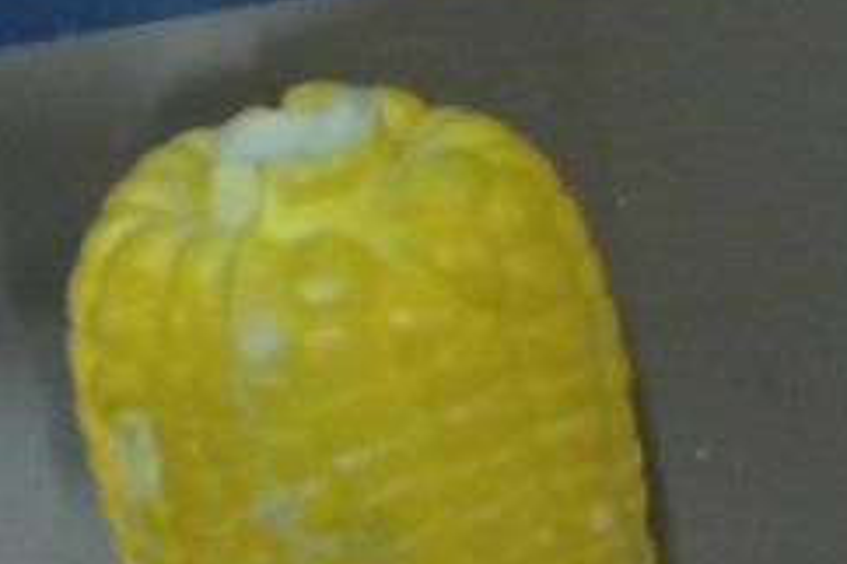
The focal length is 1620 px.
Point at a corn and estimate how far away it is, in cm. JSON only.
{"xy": [344, 334], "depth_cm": 13.4}
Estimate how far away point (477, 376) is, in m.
0.14
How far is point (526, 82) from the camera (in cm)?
16.8
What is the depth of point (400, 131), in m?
0.14
